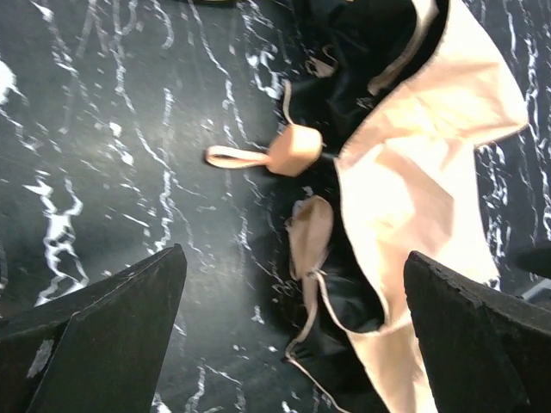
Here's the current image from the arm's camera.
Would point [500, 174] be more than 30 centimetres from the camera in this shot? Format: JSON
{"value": true}
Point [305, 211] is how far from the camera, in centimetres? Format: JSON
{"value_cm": 31.6}
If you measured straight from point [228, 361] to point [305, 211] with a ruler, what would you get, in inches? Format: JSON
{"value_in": 5.5}
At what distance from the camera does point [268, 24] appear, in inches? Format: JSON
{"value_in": 12.6}
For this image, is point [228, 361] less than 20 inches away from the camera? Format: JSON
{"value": true}
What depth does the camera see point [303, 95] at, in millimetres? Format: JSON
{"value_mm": 336}
